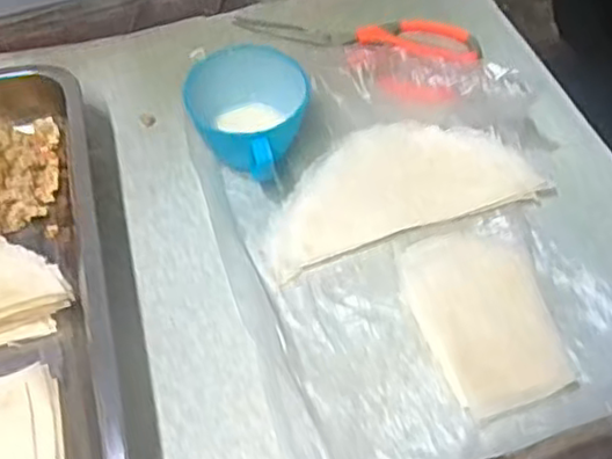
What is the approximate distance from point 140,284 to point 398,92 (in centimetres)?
22.8

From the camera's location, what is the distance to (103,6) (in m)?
1.499

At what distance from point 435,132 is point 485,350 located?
0.581 feet

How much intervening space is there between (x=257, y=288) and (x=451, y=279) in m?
0.127

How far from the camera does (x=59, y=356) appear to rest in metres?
0.472

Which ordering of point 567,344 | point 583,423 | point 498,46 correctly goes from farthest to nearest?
point 498,46
point 567,344
point 583,423

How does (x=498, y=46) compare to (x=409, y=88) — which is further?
(x=498, y=46)

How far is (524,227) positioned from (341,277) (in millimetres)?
134

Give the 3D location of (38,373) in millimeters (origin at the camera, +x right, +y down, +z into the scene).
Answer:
(-156, 84, 439)

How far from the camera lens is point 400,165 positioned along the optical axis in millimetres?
544

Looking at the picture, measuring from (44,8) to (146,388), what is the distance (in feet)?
4.014

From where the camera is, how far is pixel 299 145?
559 millimetres

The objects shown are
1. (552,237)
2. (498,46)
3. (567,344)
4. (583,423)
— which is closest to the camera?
(583,423)

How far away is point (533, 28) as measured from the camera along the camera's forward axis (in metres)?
1.508

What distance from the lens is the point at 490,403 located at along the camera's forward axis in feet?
1.439

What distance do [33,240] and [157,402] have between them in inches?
6.02

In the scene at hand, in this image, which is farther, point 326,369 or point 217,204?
point 217,204

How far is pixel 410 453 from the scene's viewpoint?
0.433m

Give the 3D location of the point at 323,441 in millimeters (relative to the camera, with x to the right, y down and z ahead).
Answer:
(10, 122, 432)

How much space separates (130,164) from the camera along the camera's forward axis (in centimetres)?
56.0

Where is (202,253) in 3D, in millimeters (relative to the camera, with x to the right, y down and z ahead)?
(-71, 16, 517)

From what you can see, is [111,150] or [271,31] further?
[271,31]

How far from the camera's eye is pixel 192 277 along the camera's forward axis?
50.7cm
